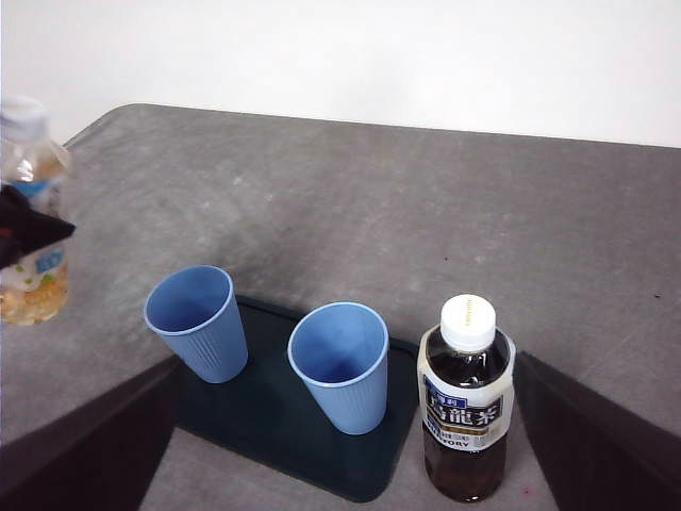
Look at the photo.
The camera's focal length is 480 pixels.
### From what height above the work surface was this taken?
approximately 0.433 meters

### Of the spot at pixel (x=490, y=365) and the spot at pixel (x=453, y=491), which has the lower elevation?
the spot at pixel (x=453, y=491)

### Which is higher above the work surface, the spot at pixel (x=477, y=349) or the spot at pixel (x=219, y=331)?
the spot at pixel (x=477, y=349)

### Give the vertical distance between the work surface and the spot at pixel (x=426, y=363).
approximately 0.171 meters

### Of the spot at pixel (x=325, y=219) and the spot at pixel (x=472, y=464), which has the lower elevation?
the spot at pixel (x=325, y=219)

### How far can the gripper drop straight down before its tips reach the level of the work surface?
approximately 0.326 meters

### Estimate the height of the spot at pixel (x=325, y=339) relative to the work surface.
approximately 0.074 meters

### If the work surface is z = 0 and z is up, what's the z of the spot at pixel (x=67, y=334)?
approximately 0.000 meters

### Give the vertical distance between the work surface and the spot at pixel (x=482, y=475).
approximately 0.050 meters

